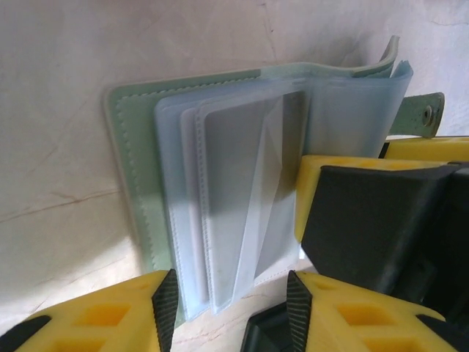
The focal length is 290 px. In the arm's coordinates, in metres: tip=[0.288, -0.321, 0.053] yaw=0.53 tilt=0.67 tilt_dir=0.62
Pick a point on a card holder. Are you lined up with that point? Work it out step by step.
Card holder: pixel (132, 147)
Where the gripper would land, going straight down: (189, 246)
Offset right in the picture ~ -0.014 m
Offset up in the picture ~ 0.042 m
Picture right, in the arm's axes = (cos(yaw), sin(yaw)) = (cos(0.53), sin(0.53)) = (0.863, 0.506)
Picture up, in the arm's axes = (-sin(yaw), cos(yaw)) = (-0.506, 0.863)
Move = offset right * picture right + offset up * picture up = -0.014 * (0.863, 0.506) + 0.042 * (-0.506, 0.863) = (-0.033, 0.029) m
Target = tip + move = (0.288, -0.321) + (-0.033, 0.029) = (0.255, -0.292) m
Length of the move = sqrt((-0.033)**2 + 0.029**2) = 0.044 m
Lined up (within 0.02 m)? 0.044 >= 0.02, so no
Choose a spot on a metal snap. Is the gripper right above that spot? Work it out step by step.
Metal snap: pixel (427, 114)
Where the gripper would land, going straight down: (189, 246)
Offset right in the picture ~ 0.119 m
Offset up in the picture ~ 0.041 m
Picture right, in the arm's axes = (cos(yaw), sin(yaw)) = (cos(0.53), sin(0.53)) = (0.863, 0.506)
Picture up, in the arm's axes = (-sin(yaw), cos(yaw)) = (-0.506, 0.863)
Move = offset right * picture right + offset up * picture up = 0.119 * (0.863, 0.506) + 0.041 * (-0.506, 0.863) = (0.082, 0.096) m
Target = tip + move = (0.288, -0.321) + (0.082, 0.096) = (0.370, -0.225) m
Length of the move = sqrt(0.082**2 + 0.096**2) = 0.126 m
Lined up (within 0.02 m)? 0.126 >= 0.02, so no
